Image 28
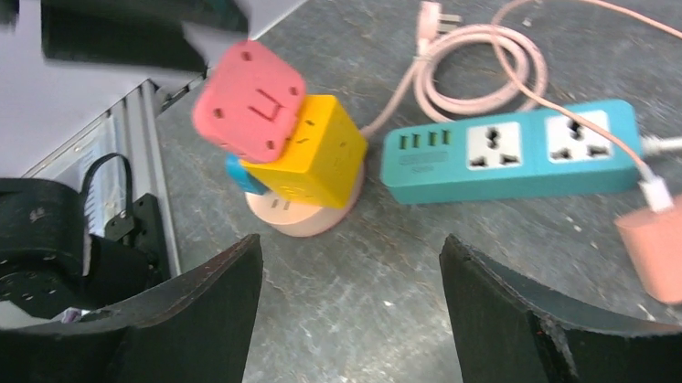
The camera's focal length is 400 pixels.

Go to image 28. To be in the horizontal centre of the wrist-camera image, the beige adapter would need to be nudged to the left.
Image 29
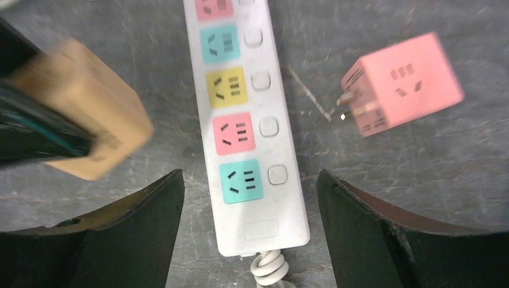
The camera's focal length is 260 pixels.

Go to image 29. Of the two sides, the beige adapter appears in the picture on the left.
